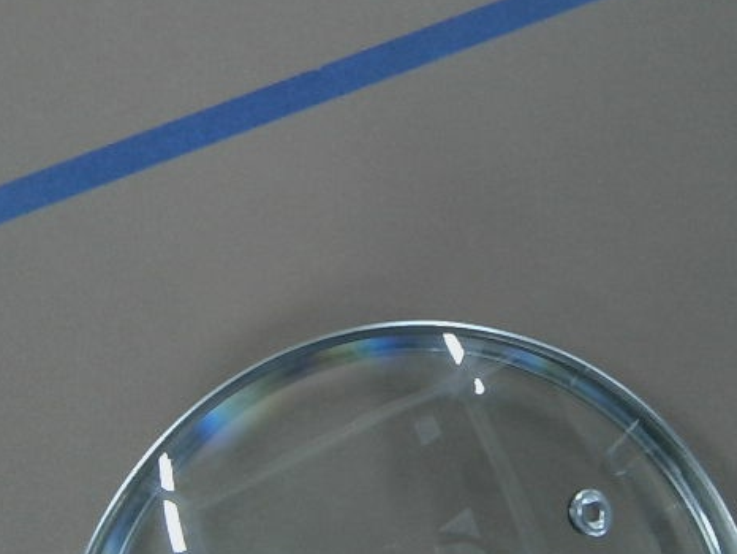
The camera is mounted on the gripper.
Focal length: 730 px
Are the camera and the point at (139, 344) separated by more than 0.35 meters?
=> Nope
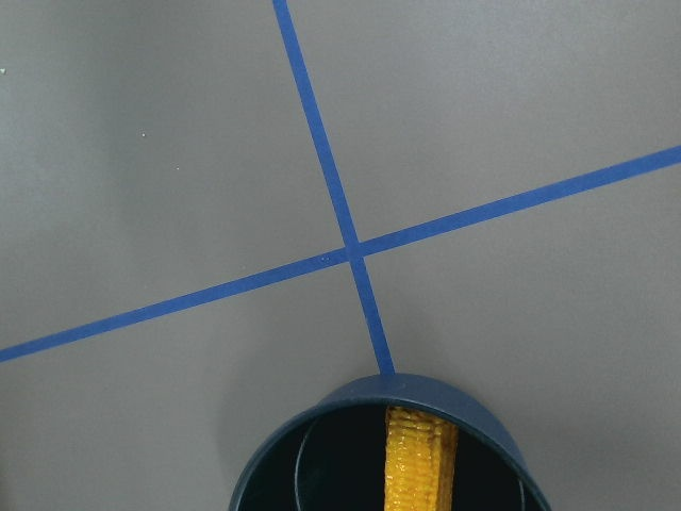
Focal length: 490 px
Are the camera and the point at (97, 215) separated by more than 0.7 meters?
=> Nope
